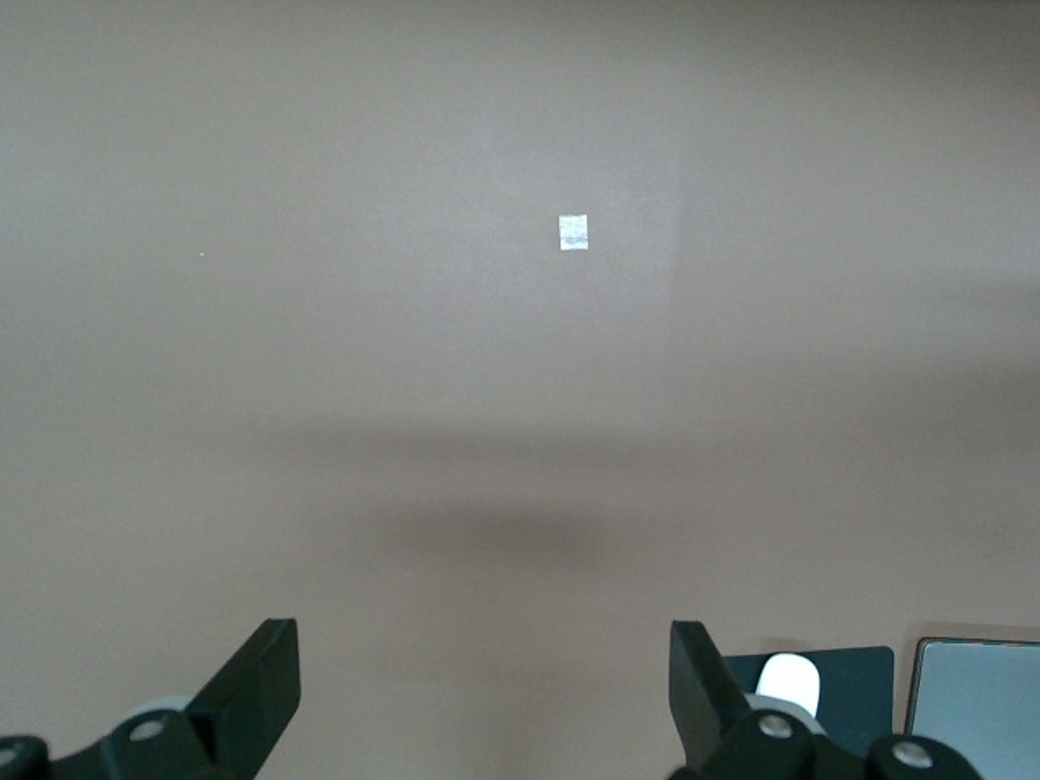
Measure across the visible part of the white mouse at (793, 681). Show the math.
True size ≈ 6.0 cm
Endpoints: (762, 669), (819, 692)
Size in the image = √((819 - 762)² + (692 - 669)²) = 61 px
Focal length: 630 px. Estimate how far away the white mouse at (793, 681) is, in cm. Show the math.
Depth = focal length · true size / size in the image = 630 · 6.0 / 61 = 62.0 cm
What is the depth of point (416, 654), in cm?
60.2
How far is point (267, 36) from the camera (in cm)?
52.5
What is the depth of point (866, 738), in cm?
61.6
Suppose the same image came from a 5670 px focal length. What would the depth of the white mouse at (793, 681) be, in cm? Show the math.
Depth = focal length · true size / size in the image = 5670 · 6.0 / 61 = 557.7 cm
